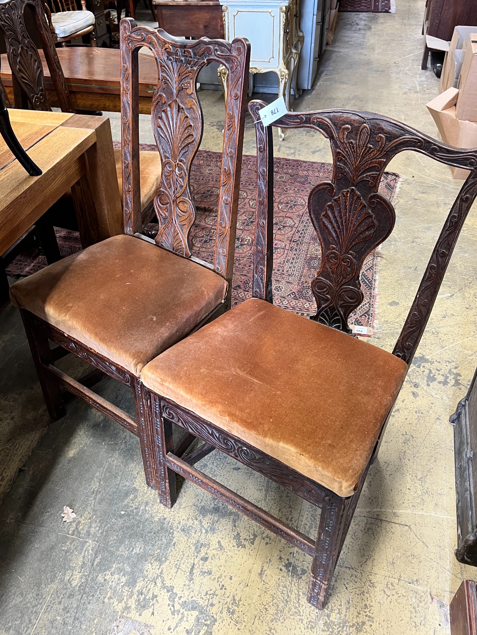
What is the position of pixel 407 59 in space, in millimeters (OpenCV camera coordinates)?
(1600, -2438, 4527)

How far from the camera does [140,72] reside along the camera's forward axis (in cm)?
213

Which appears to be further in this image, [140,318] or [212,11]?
[212,11]

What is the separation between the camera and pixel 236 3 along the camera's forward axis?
2.89 metres

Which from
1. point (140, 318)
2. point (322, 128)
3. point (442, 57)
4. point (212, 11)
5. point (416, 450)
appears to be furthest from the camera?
point (442, 57)

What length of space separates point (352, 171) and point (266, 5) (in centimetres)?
241

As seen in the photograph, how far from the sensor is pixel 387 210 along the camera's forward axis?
1.02m

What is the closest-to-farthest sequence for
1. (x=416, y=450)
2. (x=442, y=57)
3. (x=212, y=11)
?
(x=416, y=450), (x=212, y=11), (x=442, y=57)

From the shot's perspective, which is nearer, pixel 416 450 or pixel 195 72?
pixel 195 72

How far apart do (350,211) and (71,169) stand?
0.79m

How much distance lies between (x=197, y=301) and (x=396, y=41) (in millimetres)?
4999

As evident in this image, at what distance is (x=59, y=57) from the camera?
95.7 inches

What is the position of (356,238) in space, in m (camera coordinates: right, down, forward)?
(0.27, -0.18, 1.09)

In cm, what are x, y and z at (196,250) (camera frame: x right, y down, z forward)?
(-20, -32, 231)

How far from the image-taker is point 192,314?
1.24 meters

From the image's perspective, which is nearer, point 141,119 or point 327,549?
point 327,549

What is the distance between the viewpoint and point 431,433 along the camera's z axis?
5.04 ft

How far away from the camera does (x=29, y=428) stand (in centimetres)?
157

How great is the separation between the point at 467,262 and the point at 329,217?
143cm

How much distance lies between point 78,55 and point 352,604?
2.65 metres

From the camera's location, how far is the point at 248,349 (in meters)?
1.11

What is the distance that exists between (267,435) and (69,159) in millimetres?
899

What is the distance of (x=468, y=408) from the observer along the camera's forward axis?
4.79 feet
